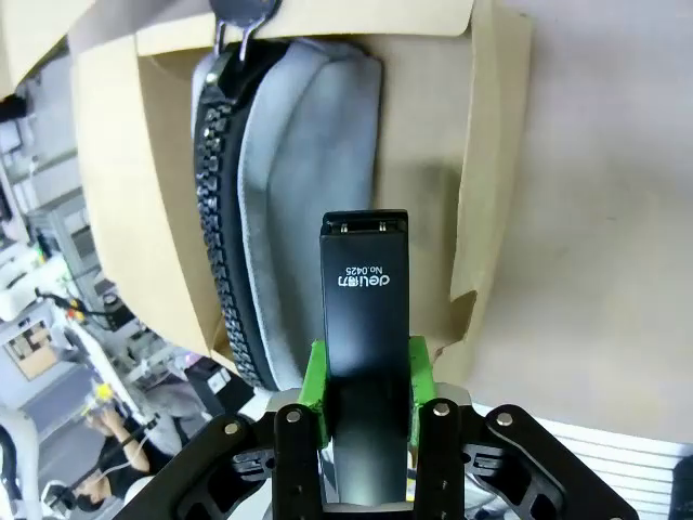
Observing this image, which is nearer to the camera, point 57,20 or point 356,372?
point 356,372

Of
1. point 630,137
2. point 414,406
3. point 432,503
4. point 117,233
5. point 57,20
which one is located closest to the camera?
point 432,503

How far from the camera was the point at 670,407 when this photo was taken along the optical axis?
0.606 feet

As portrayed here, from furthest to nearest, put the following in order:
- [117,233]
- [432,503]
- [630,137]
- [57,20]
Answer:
[117,233] → [57,20] → [630,137] → [432,503]

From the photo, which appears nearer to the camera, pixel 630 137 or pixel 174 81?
pixel 630 137

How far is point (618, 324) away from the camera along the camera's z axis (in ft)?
0.61

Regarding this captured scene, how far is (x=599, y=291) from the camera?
7.38 inches

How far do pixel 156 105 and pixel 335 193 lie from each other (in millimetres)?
117

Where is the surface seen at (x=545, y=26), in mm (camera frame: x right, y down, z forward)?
(90, -110, 140)

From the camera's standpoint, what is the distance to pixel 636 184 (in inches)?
5.95

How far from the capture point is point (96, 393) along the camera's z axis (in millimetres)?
1745

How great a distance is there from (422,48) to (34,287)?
5.913 feet

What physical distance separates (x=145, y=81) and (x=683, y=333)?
33.5 centimetres

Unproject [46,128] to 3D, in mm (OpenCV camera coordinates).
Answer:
(-2629, -1213, 2584)

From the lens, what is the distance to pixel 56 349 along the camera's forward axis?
2138 mm

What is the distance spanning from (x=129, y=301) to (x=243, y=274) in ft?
0.79

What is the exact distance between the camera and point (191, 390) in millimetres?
2183

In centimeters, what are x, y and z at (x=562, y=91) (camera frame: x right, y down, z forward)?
(10.0, -8.2, 15.2)

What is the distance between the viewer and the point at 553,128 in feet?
0.54

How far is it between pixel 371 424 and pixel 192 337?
0.21 metres

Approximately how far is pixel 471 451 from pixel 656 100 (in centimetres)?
16.6

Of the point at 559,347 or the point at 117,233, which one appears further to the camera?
the point at 117,233

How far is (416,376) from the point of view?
122 millimetres
